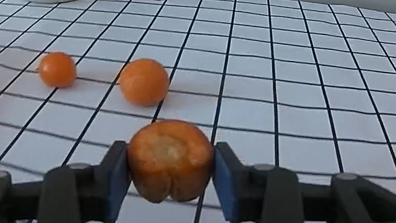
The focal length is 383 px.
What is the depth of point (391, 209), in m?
0.072
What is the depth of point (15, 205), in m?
0.085
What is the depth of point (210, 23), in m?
0.463
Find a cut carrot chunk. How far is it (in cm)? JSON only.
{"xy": [169, 166], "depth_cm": 13.2}
